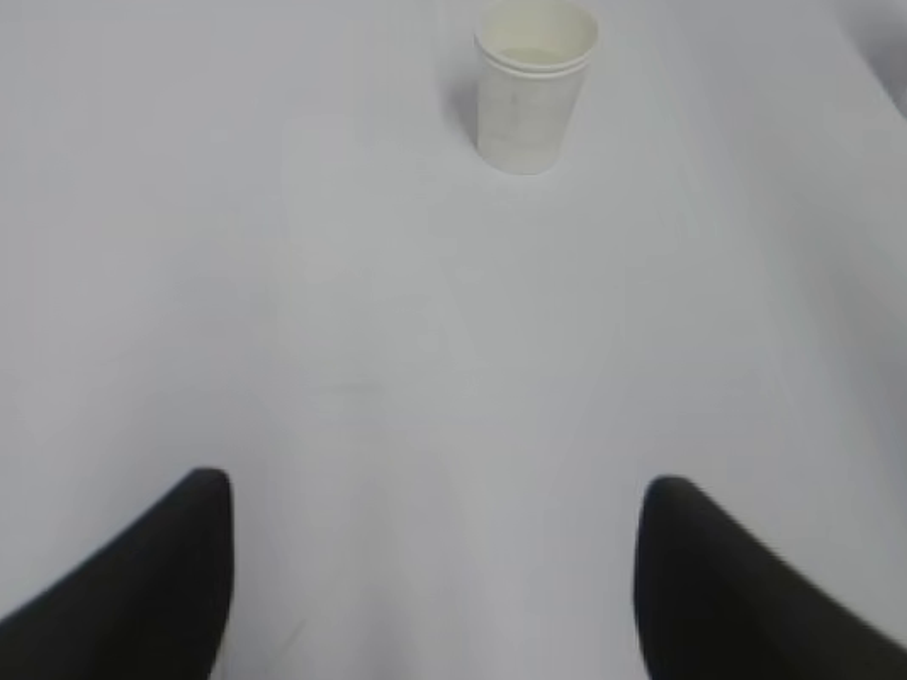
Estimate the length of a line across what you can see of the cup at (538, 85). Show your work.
Physical span ≈ 5.7 cm
Endpoints: (481, 67), (576, 98)
Span in the image = √((576 − 481)² + (98 − 67)²) = 100 px
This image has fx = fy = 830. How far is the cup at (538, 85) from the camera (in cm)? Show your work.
Distance = focal length × physical span ÷ span in the image = 830 × 5.7 ÷ 100 = 47.3 cm
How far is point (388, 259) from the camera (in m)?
0.45
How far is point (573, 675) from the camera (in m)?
0.32
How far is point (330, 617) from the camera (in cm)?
32.7
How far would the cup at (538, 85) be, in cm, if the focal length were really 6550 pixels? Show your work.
Distance = focal length × physical span ÷ span in the image = 6550 × 5.7 ÷ 100 = 373.4 cm
